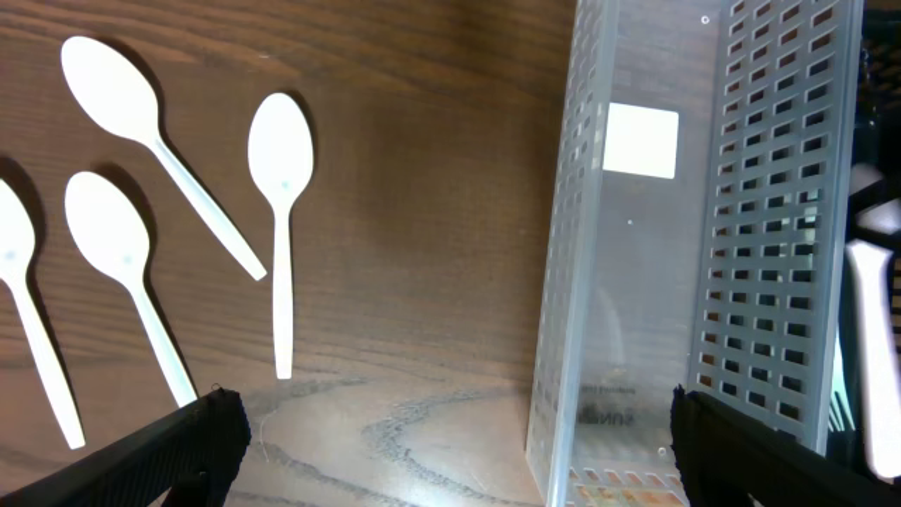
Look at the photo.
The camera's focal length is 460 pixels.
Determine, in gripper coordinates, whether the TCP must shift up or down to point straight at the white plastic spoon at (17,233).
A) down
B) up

A) down

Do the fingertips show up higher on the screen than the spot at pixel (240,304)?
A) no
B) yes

A) no

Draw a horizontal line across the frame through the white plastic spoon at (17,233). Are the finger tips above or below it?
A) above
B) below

B) below

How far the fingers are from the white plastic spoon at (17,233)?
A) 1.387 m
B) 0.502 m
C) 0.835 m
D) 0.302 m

D) 0.302 m

